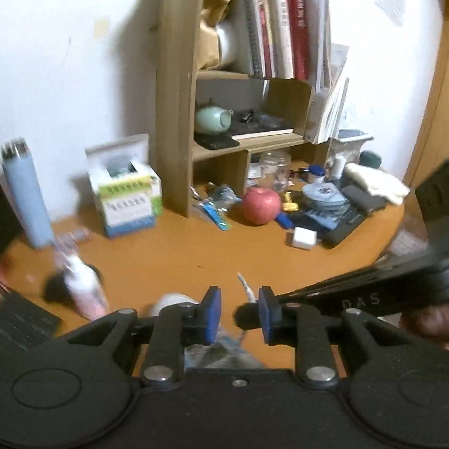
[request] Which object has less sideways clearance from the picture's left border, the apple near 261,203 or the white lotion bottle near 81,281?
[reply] the white lotion bottle
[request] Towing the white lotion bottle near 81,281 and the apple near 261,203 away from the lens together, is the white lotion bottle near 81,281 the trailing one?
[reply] yes
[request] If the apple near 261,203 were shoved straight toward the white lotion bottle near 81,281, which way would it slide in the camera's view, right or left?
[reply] left
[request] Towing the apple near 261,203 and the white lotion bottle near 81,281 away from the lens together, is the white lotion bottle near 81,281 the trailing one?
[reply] yes
